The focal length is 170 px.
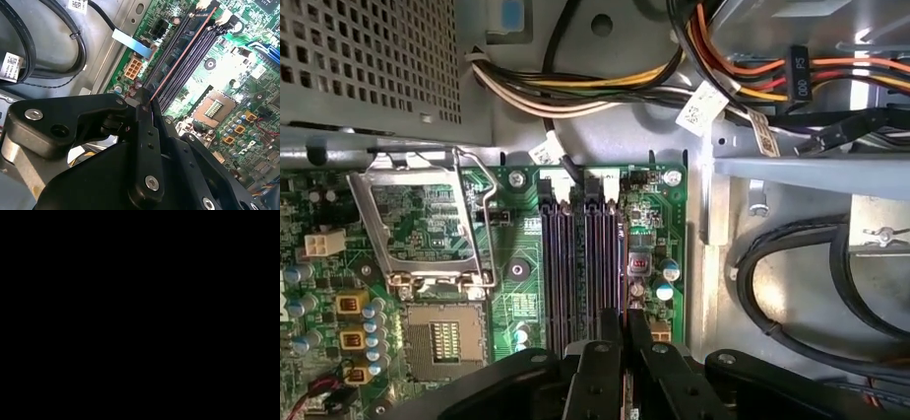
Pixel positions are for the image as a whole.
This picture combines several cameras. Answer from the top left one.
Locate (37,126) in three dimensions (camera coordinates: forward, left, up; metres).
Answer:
(0.064, 0.038, -0.008)

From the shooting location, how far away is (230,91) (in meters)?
0.19

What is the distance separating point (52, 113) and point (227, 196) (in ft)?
0.29

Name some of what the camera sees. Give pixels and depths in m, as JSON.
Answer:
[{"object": "ram", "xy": [184, 52], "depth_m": 0.156}]

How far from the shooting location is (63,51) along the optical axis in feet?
0.56

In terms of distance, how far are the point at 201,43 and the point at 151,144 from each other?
0.12 m

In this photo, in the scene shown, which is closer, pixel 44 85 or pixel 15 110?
pixel 15 110

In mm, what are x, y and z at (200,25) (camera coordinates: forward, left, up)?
(147, -52, 68)

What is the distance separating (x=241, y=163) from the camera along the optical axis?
0.794ft

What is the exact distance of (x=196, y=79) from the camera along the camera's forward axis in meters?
0.18

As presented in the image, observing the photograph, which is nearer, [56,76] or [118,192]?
[118,192]

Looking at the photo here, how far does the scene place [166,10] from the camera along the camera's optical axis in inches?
5.76

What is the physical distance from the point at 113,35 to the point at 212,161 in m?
0.12

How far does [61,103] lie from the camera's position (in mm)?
82

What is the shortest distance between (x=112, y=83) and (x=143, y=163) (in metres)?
0.12

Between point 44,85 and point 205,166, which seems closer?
point 205,166

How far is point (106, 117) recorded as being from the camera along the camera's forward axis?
101 mm

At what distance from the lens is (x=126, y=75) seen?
0.525ft
